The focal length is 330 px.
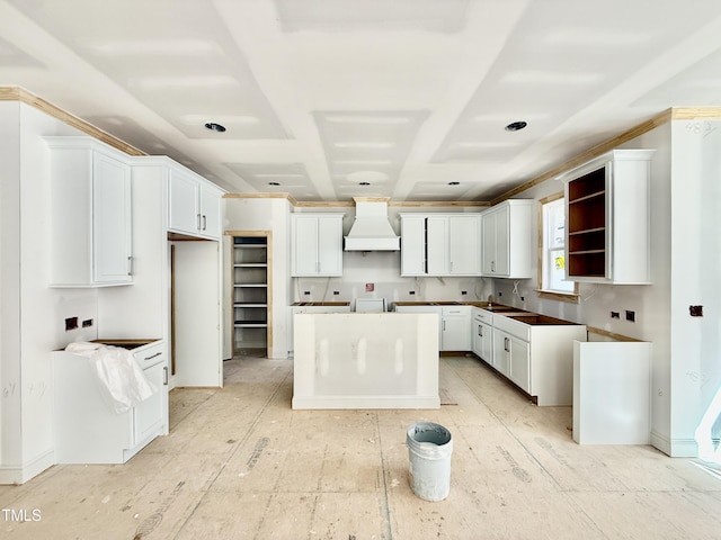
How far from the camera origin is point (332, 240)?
17.9 ft

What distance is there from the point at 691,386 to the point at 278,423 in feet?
11.0

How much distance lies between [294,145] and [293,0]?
5.68 feet

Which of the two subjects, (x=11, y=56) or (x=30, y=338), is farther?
(x=30, y=338)

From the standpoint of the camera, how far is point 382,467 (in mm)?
2336

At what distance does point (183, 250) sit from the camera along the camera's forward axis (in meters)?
3.83

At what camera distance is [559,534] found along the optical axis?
174 cm

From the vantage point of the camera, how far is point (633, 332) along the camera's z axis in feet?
9.14

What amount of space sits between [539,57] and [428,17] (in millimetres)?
728

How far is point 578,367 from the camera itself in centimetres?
270

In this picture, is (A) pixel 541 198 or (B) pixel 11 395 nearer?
(B) pixel 11 395

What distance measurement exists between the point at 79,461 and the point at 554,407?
418 centimetres

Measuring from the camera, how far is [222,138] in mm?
2951

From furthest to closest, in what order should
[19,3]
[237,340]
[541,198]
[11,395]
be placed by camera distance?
[237,340], [541,198], [11,395], [19,3]

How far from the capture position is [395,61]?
5.97 feet

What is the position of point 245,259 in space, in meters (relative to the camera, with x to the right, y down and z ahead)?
(-2.00, -0.19, 5.62)

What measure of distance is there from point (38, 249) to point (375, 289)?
441 centimetres

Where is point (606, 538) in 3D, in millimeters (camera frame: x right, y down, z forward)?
(1301, 1420, 1720)

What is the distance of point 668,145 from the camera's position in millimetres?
2479

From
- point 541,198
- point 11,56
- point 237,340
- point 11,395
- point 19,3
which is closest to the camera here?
point 19,3

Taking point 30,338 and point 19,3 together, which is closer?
point 19,3

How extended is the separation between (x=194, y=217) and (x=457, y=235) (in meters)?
3.99

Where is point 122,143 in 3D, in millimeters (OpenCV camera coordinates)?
(-2228, -1185, 3043)
